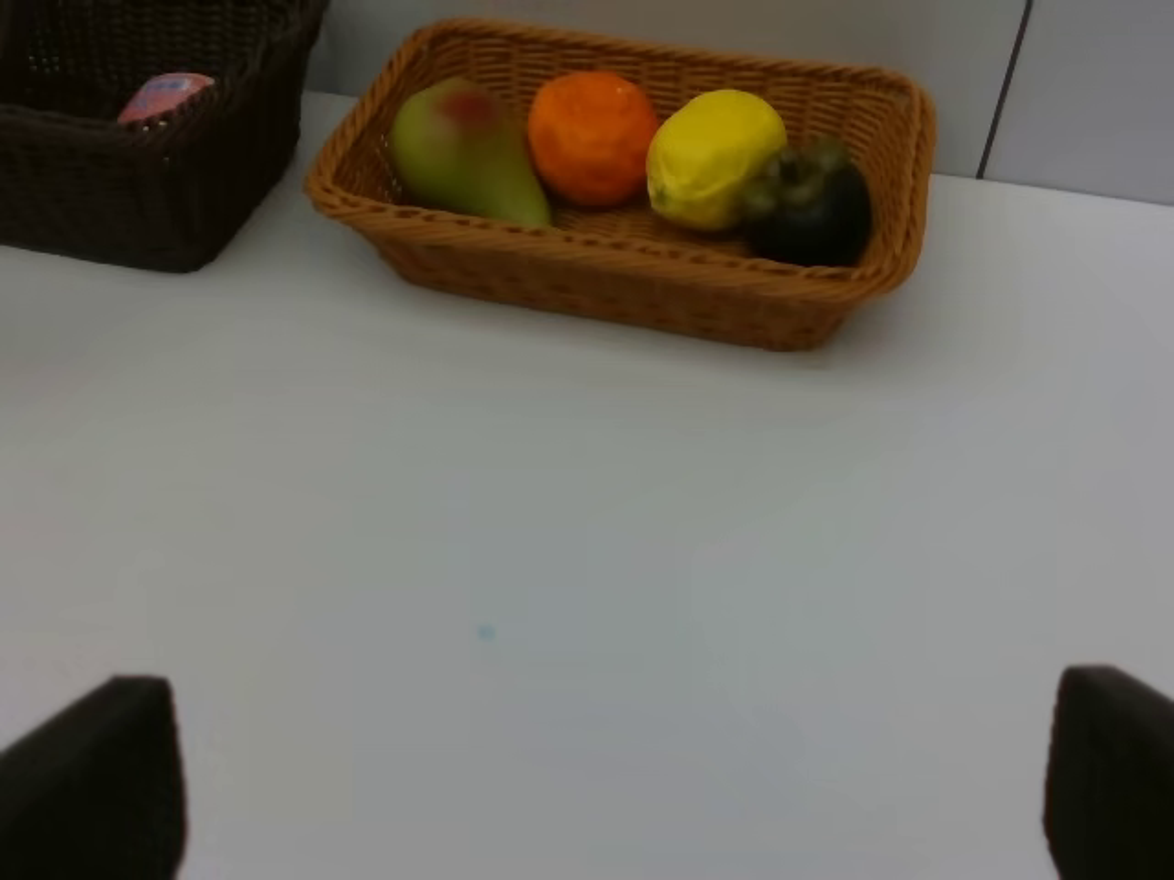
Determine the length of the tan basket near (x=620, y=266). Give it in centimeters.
29.6cm
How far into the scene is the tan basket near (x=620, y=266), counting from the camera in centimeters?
50.2cm
